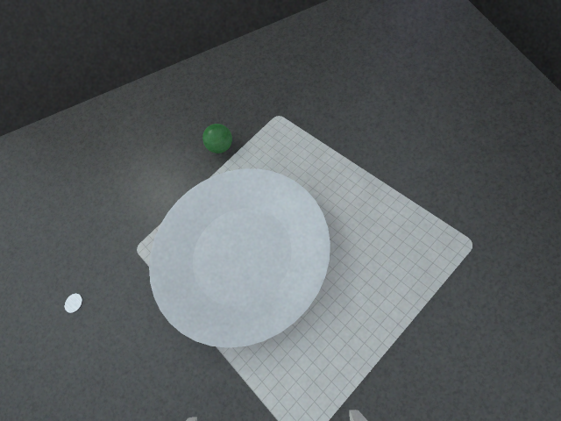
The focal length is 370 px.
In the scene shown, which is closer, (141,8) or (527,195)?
(527,195)

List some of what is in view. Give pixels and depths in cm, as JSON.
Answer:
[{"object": "ball", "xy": [217, 138], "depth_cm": 48.1}, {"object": "plate", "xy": [239, 258], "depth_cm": 43.0}, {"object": "coin", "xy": [74, 303], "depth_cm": 45.2}]

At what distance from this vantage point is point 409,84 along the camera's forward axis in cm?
50.1

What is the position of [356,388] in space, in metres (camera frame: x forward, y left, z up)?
(0.354, -0.073, -0.171)

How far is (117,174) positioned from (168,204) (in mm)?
108

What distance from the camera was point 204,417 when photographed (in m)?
0.369

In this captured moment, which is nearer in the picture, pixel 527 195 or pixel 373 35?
pixel 527 195

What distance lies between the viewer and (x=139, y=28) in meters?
0.683

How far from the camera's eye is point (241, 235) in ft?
1.452

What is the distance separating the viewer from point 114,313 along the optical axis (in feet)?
1.436

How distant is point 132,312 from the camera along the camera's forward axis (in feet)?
1.423

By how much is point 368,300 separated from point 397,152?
0.189 meters

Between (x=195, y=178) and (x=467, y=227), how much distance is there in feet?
1.120

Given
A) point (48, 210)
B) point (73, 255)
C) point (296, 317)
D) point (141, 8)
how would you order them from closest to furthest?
point (296, 317), point (73, 255), point (48, 210), point (141, 8)

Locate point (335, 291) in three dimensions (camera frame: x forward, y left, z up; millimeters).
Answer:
(396, -59, -87)

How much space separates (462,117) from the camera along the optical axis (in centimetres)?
46.2

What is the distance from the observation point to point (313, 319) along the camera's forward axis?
387 mm

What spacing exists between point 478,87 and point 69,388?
0.612 meters
